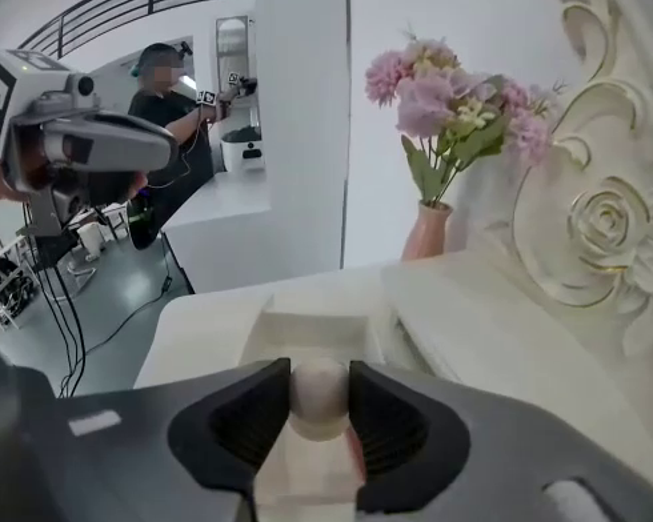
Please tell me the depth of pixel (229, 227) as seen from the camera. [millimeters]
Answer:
599 mm
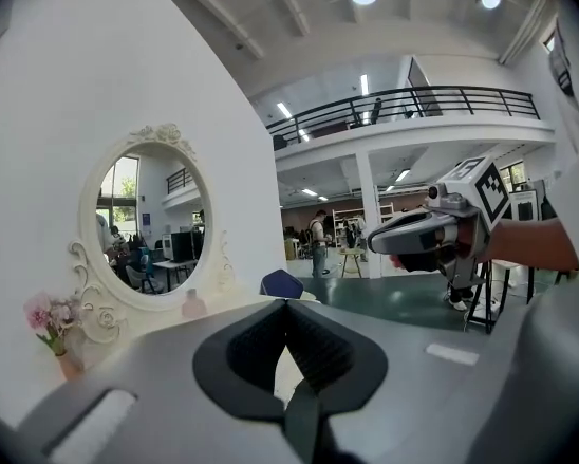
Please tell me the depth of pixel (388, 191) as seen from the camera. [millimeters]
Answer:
4239 mm
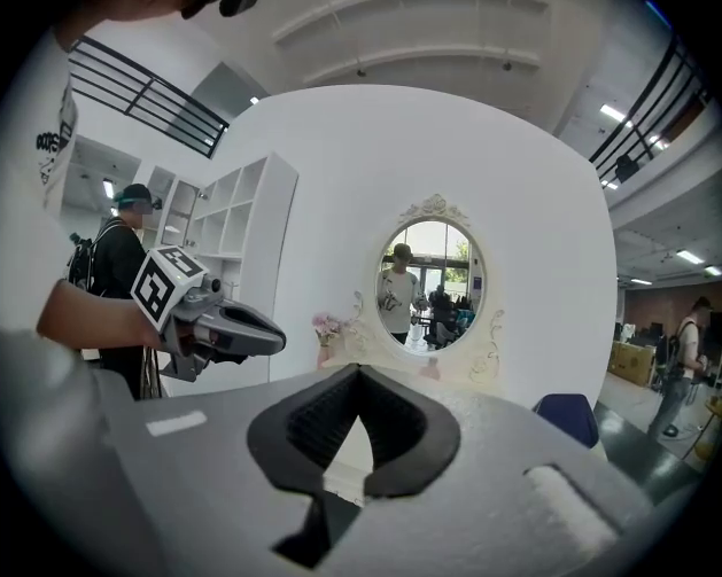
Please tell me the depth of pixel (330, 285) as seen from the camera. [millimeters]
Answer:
844 mm
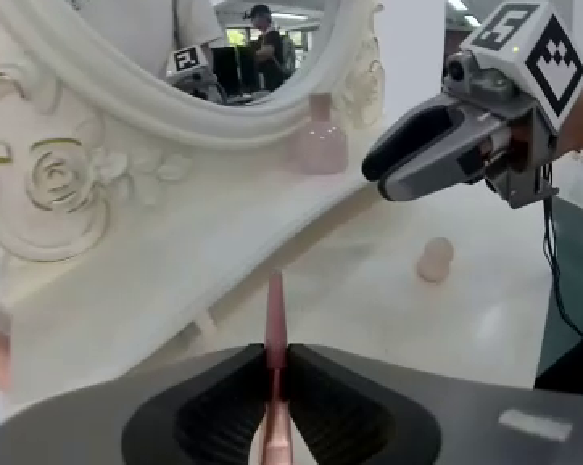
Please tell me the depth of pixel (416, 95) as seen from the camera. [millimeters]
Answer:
668 mm
